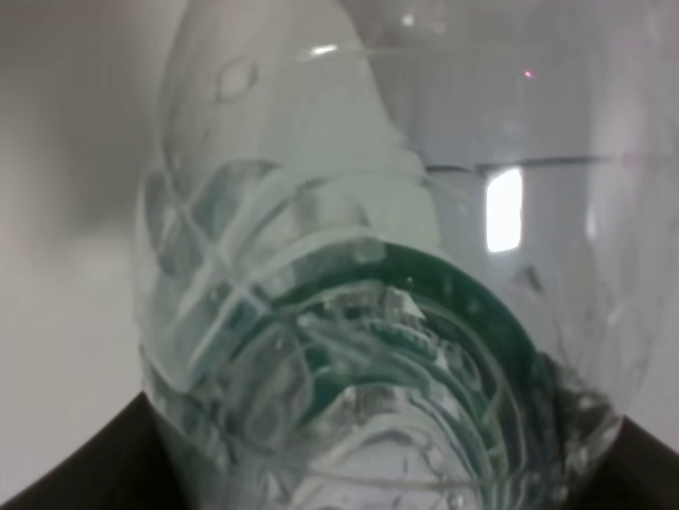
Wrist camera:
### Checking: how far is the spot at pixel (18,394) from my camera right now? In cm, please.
It's roughly 21.9 cm from the lens.

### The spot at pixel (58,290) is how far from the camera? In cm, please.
Depth: 22.1 cm.

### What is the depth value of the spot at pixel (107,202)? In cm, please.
The depth is 22.8 cm.

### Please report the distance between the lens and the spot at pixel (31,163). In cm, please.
It's about 20.8 cm away.

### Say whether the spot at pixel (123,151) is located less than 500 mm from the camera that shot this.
Yes.

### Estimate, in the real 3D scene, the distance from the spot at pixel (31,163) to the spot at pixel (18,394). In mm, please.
Straight line: 78 mm.

